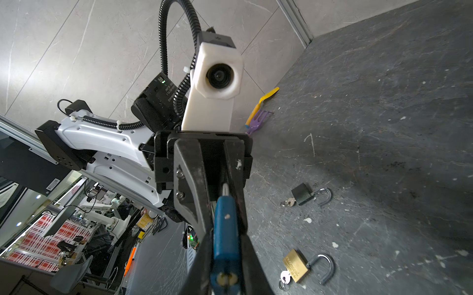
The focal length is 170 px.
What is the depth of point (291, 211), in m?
0.320
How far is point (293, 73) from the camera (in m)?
0.637
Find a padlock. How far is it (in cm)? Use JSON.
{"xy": [294, 263], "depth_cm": 25.5}
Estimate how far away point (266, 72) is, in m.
0.762
